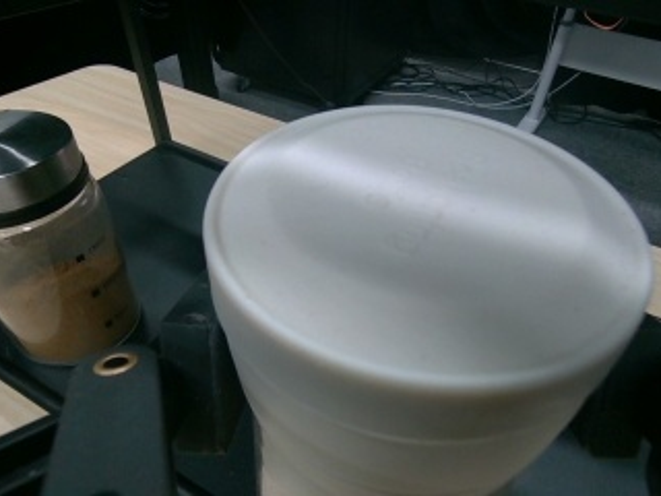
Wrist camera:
- depth of the white-lidded container seen at (430, 269) (mm): 58
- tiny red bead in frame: false
- point (197, 410) depth (from camera) (mm): 74
- metal lid position in the image: (7, 162)
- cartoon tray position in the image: not in frame
